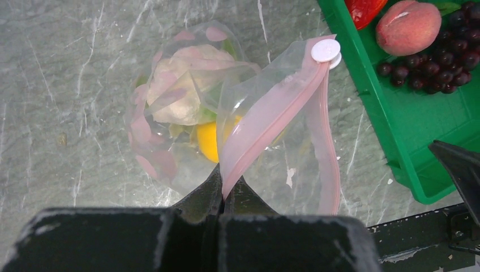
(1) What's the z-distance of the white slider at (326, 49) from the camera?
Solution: ~13 centimeters.
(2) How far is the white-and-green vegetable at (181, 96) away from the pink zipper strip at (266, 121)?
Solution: ~20 centimeters.
